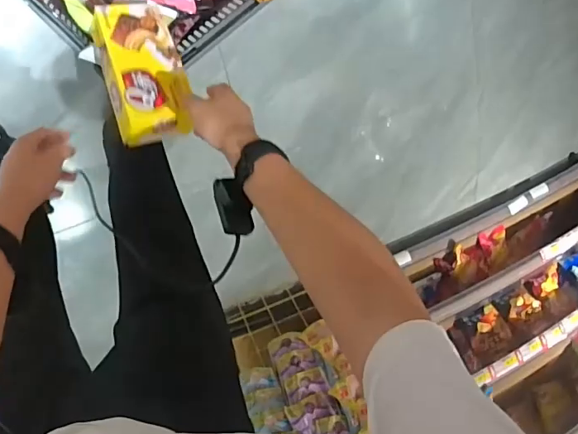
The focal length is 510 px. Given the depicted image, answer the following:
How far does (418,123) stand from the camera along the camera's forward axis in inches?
57.35

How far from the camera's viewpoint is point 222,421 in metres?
0.578

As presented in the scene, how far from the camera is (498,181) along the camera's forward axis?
174.5 centimetres

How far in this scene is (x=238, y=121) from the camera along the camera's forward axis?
0.588 m

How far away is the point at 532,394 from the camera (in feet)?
4.392

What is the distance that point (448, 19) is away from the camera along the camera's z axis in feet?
4.419

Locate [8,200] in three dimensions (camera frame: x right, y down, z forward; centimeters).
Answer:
(-27.3, -1.9, 44.5)

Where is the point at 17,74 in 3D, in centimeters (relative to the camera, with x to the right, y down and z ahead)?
(-59.7, -34.2, 101.3)

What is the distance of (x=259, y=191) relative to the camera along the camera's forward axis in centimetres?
52.0

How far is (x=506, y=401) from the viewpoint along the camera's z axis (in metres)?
1.286

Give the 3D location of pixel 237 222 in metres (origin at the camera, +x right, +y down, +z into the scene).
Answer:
(-0.056, 0.006, 0.554)

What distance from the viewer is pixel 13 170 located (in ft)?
1.574
